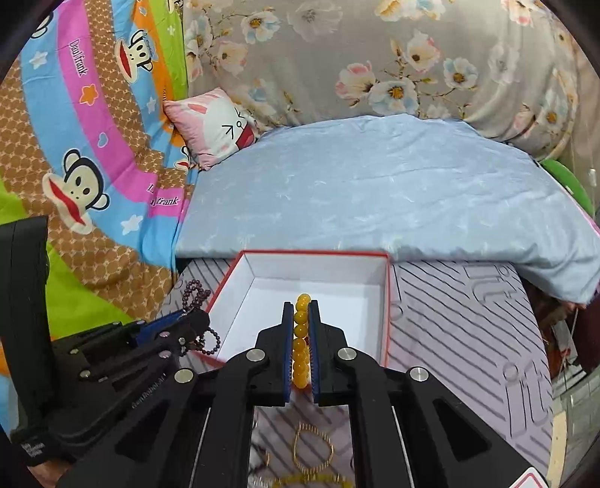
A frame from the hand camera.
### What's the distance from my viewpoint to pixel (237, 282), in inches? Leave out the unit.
14.1

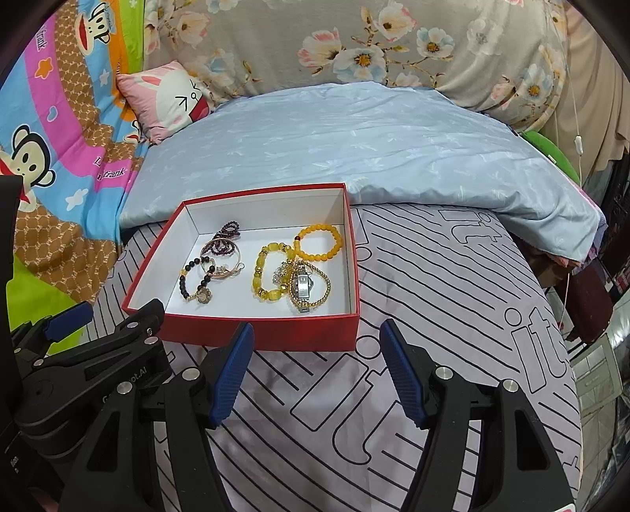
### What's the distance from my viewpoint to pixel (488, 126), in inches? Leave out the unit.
24.9

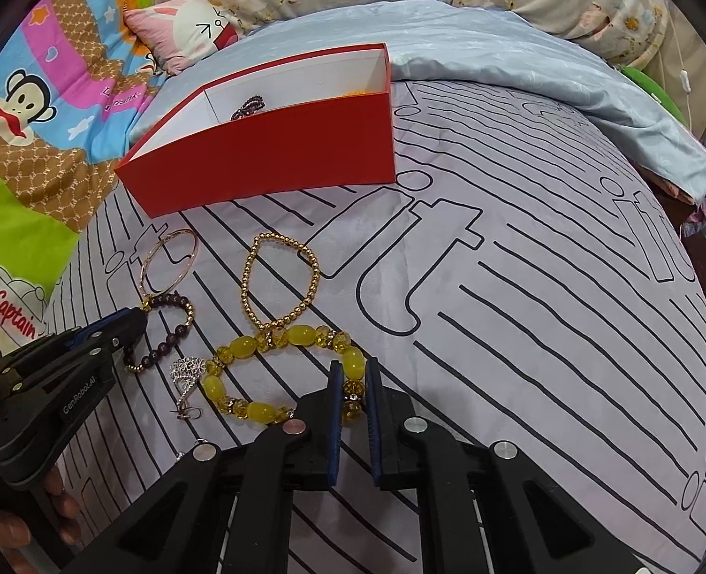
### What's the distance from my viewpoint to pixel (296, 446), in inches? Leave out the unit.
2.8

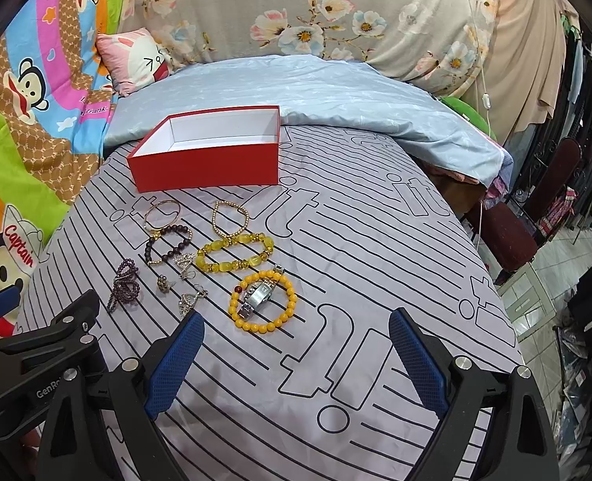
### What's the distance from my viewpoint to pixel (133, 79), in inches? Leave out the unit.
26.5

